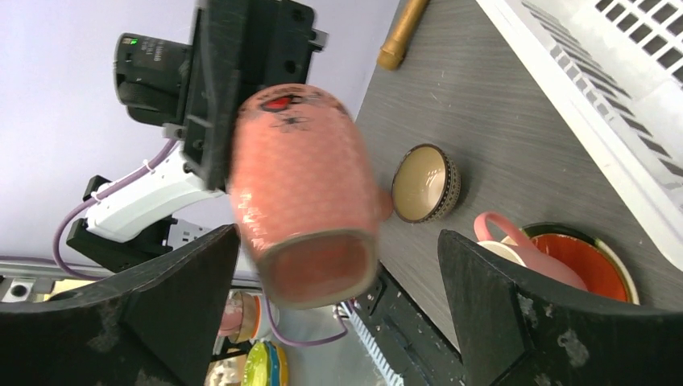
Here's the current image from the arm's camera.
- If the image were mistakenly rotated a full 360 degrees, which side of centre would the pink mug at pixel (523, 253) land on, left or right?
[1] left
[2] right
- [2]
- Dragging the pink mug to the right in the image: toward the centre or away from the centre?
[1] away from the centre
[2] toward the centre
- [1]
